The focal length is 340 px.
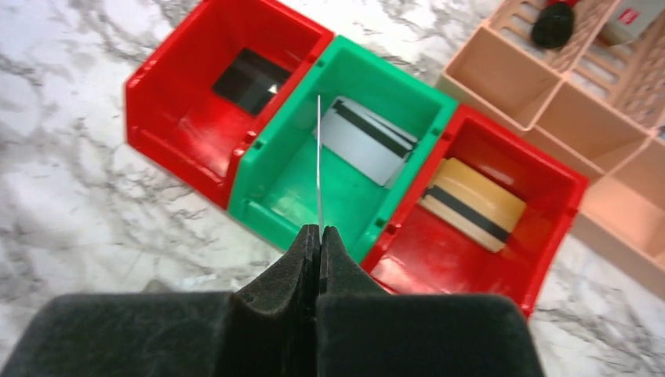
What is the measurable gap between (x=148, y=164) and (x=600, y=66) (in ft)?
1.658

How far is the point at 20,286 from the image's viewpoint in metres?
0.311

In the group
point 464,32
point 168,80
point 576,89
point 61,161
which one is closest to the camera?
point 576,89

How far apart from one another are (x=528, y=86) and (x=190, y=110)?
0.331m

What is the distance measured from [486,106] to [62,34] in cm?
45.5

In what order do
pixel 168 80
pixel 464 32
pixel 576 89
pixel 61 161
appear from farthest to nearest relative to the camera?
pixel 464 32, pixel 61 161, pixel 168 80, pixel 576 89

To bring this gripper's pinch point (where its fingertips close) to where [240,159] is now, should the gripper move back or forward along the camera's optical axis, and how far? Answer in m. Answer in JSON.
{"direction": "forward", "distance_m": 0.116}

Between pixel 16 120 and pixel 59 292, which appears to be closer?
pixel 59 292

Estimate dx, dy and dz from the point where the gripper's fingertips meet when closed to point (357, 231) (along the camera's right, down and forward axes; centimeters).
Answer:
(2.7, 2.1, 18.0)

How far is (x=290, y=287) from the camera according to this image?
0.267 ft

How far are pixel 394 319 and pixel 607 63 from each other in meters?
0.491

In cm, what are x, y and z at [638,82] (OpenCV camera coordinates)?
(31.7, -11.2, 35.1)

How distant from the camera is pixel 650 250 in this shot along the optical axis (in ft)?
1.008

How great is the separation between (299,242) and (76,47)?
415mm

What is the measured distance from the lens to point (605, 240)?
31.2 cm

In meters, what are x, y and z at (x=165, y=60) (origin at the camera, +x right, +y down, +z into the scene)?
(-0.146, -0.112, 0.291)

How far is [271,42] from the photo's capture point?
1.153ft

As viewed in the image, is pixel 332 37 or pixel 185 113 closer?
pixel 332 37

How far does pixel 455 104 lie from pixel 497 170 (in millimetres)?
81

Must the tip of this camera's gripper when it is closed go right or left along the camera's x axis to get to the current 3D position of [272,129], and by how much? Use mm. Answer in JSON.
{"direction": "left", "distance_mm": 44}

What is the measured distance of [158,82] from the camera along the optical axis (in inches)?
11.71

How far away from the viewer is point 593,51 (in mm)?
386

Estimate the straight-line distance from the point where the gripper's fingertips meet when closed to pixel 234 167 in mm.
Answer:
148

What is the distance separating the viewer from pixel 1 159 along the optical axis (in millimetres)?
340

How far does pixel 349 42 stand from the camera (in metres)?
0.294

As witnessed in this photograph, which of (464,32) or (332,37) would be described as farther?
(464,32)

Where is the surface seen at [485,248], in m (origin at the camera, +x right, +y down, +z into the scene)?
(0.145, 0.056, 0.326)
